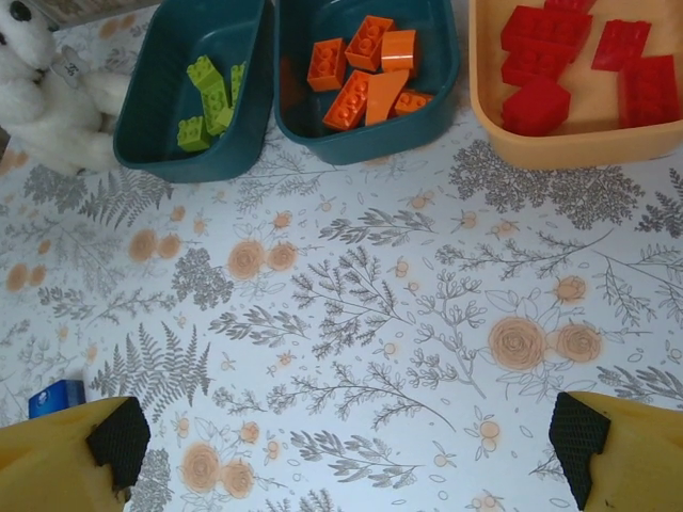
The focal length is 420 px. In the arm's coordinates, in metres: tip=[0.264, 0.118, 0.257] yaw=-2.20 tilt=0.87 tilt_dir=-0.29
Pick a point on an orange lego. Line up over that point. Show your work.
Orange lego: at (364, 52)
Spot straight below the gripper: (468, 411)
Error right in the picture: about -0.058 m
Error up in the picture: about 0.338 m
Picture right, in the arm's axes = (cos(yaw), sin(yaw)) = (cos(-2.20), sin(-2.20)) = (-0.589, -0.808)
Picture up, in the arm's axes = (-sin(yaw), cos(yaw)) = (0.808, -0.589)
Move = error right * picture right + error up * picture up = -0.058 * (-0.589, -0.808) + 0.338 * (0.808, -0.589) = (0.307, -0.152) m
Target = tip + move = (0.264, 0.118) + (0.307, -0.152) = (0.571, -0.034) m
Length of the move = sqrt(0.307^2 + (-0.152)^2) = 0.343 m
Lined up before moving (within 0.02 m)? 0.343 >= 0.02, so no
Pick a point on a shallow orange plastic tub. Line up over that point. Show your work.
Shallow orange plastic tub: at (591, 139)
Spot straight below the gripper: (468, 411)
Error right in the picture: about 0.105 m
Error up in the picture: about 0.164 m
Picture right, in the arm's axes = (cos(yaw), sin(yaw)) = (cos(-2.20), sin(-2.20)) = (-0.589, -0.808)
Picture up, in the arm's axes = (-sin(yaw), cos(yaw)) = (0.808, -0.589)
Move = error right * picture right + error up * picture up = 0.105 * (-0.589, -0.808) + 0.164 * (0.808, -0.589) = (0.071, -0.181) m
Target = tip + move = (0.264, 0.118) + (0.071, -0.181) = (0.335, -0.063) m
Length of the move = sqrt(0.071^2 + (-0.181)^2) = 0.194 m
Lined up before moving (within 0.02 m)? 0.194 >= 0.02, so no
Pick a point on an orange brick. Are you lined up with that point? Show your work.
Orange brick: at (399, 43)
Spot straight below the gripper: (468, 411)
Error right in the picture: about -0.020 m
Error up in the picture: about 0.325 m
Picture right, in the arm's axes = (cos(yaw), sin(yaw)) = (cos(-2.20), sin(-2.20)) = (-0.589, -0.808)
Picture up, in the arm's axes = (-sin(yaw), cos(yaw)) = (0.808, -0.589)
Move = error right * picture right + error up * picture up = -0.020 * (-0.589, -0.808) + 0.325 * (0.808, -0.589) = (0.274, -0.175) m
Target = tip + move = (0.264, 0.118) + (0.274, -0.175) = (0.538, -0.057) m
Length of the move = sqrt(0.274^2 + (-0.175)^2) = 0.325 m
Lined up (within 0.02 m)? 0.325 >= 0.02, so no
